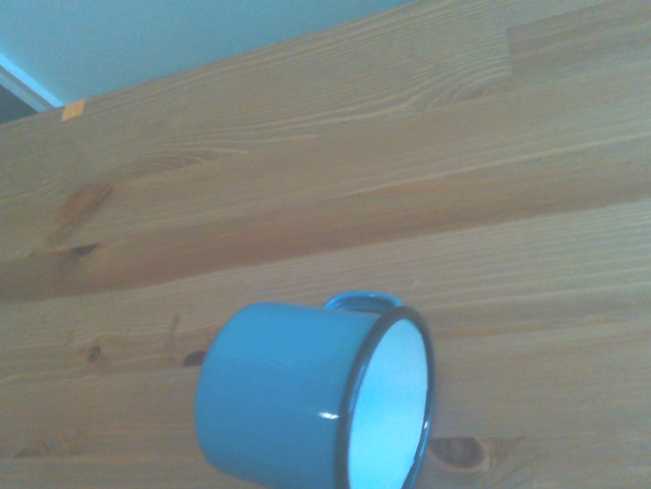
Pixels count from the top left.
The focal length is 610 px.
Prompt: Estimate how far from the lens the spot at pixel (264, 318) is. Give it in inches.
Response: 10.5

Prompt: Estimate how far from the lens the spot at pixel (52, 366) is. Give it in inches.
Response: 15.7

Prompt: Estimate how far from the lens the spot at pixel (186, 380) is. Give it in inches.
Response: 14.0

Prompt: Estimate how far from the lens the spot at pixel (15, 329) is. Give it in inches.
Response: 16.7

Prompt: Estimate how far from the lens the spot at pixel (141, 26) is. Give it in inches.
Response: 31.5

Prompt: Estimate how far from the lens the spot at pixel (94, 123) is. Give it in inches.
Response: 18.7

